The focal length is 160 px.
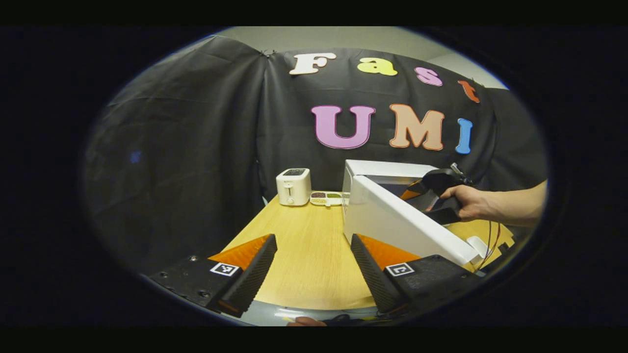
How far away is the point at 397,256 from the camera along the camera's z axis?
0.089 m

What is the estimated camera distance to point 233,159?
0.656 metres

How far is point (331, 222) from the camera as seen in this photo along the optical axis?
530 mm

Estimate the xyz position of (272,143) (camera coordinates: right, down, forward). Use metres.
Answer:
(-0.224, -0.222, 0.799)

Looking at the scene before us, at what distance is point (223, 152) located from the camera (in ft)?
1.946

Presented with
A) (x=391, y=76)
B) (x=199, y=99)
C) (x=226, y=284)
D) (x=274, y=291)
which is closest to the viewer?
(x=226, y=284)

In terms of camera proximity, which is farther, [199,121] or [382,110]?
[382,110]

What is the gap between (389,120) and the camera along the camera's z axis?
2.162ft

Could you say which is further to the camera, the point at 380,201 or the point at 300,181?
the point at 300,181

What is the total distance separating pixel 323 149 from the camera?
0.790m

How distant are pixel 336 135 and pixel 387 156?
29.1cm

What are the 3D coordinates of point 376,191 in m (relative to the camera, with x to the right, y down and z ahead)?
(0.113, 0.025, 0.267)

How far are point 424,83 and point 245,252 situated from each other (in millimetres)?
1018

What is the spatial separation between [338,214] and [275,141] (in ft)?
1.748

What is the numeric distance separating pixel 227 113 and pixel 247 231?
54.8cm

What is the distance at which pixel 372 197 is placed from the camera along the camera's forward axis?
0.273 metres

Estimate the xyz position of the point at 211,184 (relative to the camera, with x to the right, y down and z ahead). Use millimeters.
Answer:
(-425, 23, 553)

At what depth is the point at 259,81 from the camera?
0.642 metres

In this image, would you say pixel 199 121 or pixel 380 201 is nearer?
pixel 380 201

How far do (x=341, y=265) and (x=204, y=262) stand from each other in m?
0.328

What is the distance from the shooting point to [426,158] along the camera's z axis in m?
0.683

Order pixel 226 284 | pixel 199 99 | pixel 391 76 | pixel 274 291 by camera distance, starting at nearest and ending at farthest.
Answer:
pixel 226 284
pixel 274 291
pixel 199 99
pixel 391 76

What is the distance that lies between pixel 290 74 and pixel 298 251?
91.3 centimetres
